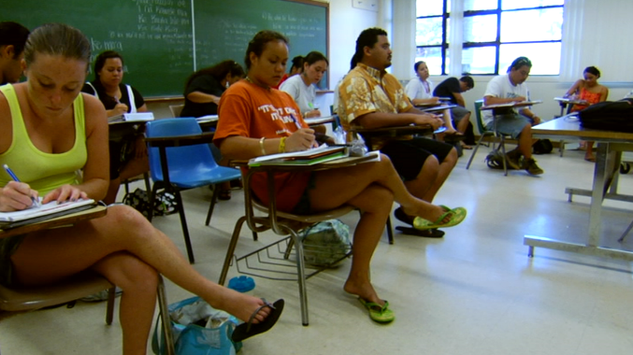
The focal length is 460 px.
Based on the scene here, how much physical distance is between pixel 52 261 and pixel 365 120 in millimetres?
1882

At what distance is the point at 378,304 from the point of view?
1.95 meters

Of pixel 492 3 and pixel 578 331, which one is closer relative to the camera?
pixel 578 331

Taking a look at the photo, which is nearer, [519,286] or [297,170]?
[297,170]

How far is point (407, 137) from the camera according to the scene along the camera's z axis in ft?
9.40

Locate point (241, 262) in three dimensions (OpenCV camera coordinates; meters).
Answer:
(-0.42, 0.47, 2.57)

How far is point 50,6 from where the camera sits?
3.82 m

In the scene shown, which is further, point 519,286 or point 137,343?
point 519,286

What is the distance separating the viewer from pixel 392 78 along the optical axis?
10.1 feet

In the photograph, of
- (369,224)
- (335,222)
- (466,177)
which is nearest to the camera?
(369,224)

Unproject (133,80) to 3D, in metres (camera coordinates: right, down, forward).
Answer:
(-1.81, -0.96, 4.47)

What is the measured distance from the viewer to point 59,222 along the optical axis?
1.01 m

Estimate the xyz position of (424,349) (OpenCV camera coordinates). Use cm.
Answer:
(39, 63, 172)

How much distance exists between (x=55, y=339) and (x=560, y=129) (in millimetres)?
2479

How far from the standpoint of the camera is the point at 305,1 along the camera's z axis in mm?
6482

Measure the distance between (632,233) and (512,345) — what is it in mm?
1800

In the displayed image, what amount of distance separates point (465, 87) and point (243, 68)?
4102 mm

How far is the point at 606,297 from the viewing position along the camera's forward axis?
7.06 ft

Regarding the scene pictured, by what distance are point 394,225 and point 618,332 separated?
5.17ft

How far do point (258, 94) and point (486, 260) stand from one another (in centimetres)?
155

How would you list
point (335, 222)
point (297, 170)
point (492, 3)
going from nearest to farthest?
point (297, 170), point (335, 222), point (492, 3)

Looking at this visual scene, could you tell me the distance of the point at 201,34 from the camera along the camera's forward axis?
5.06 metres

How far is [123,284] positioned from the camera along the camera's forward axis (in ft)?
4.11
